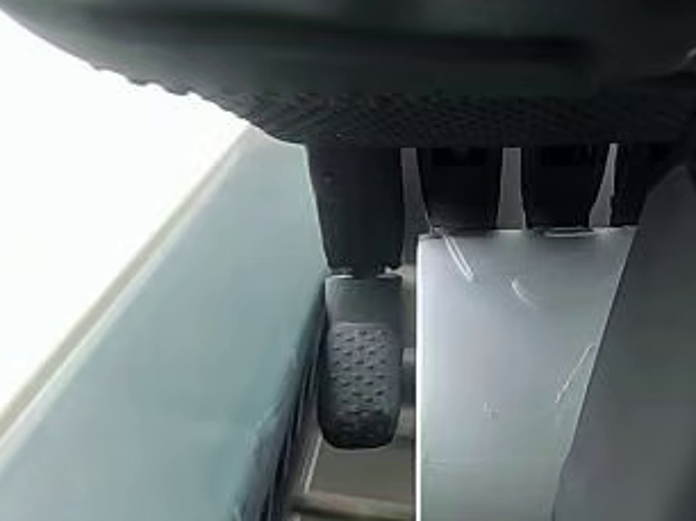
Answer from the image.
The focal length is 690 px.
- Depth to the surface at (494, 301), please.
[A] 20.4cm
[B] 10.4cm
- B
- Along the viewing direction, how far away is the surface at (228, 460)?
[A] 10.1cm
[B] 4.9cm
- A
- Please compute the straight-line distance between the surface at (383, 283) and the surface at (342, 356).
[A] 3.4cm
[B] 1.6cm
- B
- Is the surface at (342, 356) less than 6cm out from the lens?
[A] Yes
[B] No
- B
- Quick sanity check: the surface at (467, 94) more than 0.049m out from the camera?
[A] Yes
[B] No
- A
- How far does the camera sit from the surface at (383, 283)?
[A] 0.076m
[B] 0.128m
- B
